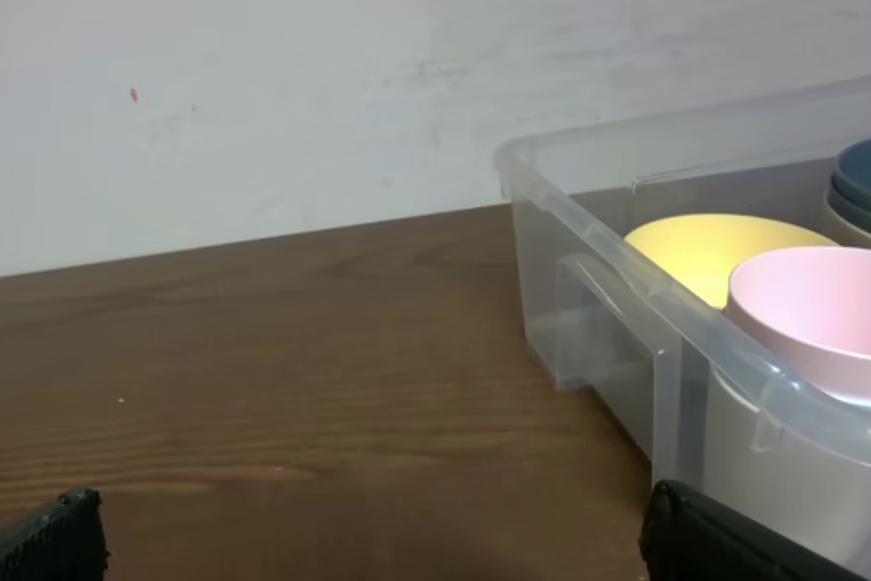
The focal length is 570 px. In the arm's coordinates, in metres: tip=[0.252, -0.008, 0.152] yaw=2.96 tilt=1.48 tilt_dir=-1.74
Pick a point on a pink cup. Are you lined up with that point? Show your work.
Pink cup: pixel (828, 313)
Going straight down, the gripper lands: below the picture
Error right in the picture: about 0.164 m
Error up in the picture: about 0.108 m
Picture right, in the arm's axes = (cos(yaw), sin(yaw)) = (cos(2.96), sin(2.96)) = (-0.984, 0.181)
Picture up, in the arm's axes = (-sin(yaw), cos(yaw)) = (-0.181, -0.984)
Move = error right * picture right + error up * picture up = 0.164 * (-0.984, 0.181) + 0.108 * (-0.181, -0.984) = (-0.181, -0.077) m
New position = tip + move = (0.252, -0.008) + (-0.181, -0.077) = (0.071, -0.085) m
Length of the move = sqrt((-0.181)^2 + (-0.077)^2) = 0.197 m
Lined up (within 0.02 m)? 0.197 >= 0.02, so no
